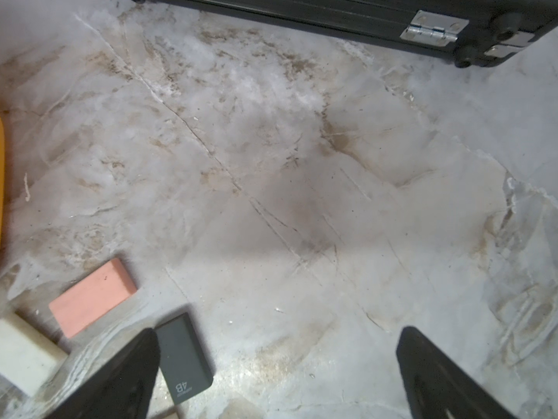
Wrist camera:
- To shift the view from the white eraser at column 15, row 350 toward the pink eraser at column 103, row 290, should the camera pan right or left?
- right
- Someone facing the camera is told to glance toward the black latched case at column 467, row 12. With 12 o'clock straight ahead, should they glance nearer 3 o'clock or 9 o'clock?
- 9 o'clock
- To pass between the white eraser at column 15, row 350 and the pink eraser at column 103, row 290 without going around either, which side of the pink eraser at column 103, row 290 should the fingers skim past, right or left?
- left
